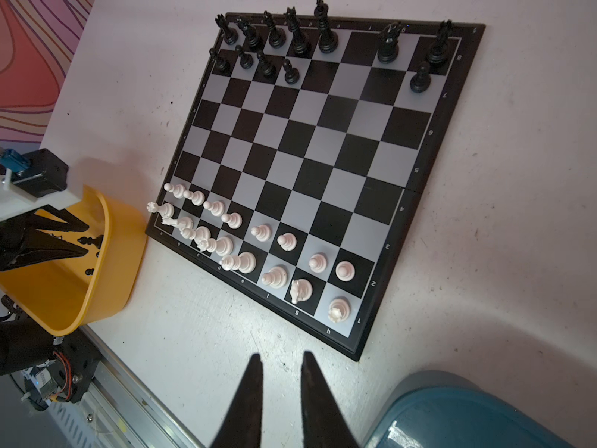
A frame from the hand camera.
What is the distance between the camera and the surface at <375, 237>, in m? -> 0.224 m
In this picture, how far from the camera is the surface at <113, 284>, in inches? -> 11.2 in
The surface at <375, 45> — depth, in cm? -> 24.6 cm
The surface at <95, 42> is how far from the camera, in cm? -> 42.6 cm
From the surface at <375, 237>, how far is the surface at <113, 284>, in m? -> 0.300 m
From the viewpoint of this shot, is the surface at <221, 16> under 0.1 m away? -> No
